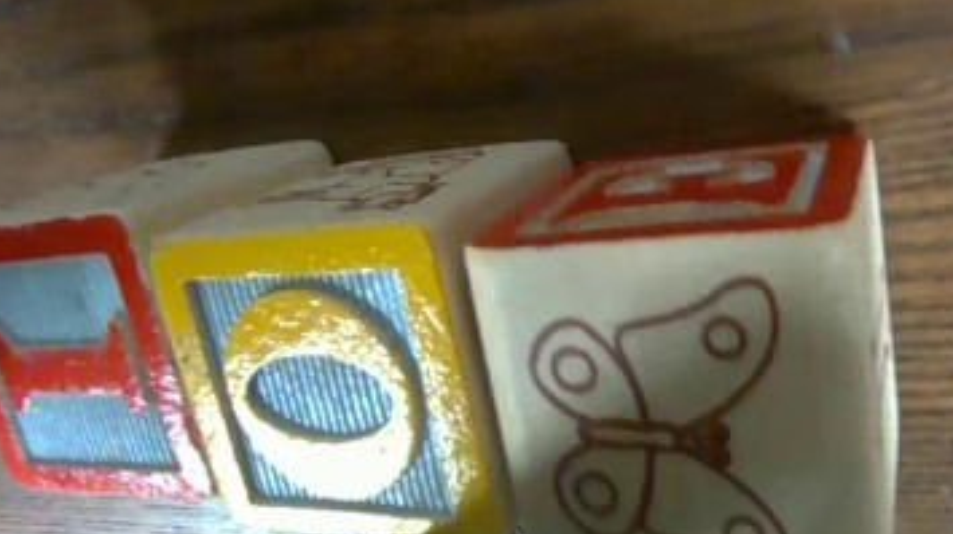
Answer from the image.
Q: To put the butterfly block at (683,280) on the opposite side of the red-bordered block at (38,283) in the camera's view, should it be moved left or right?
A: left
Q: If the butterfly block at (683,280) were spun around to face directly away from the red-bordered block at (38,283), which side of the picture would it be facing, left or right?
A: right
